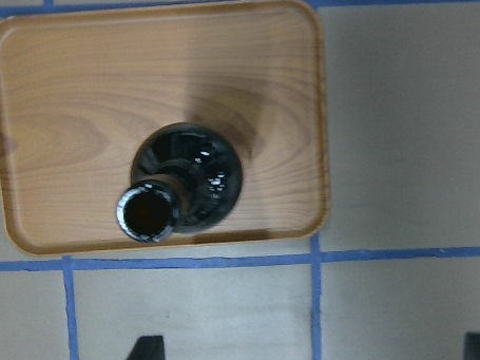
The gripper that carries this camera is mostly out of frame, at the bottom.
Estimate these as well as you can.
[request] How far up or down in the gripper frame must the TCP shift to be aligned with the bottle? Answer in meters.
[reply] up 0.039 m
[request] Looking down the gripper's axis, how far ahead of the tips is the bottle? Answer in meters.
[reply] about 0.189 m
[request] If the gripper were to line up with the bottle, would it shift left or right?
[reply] left
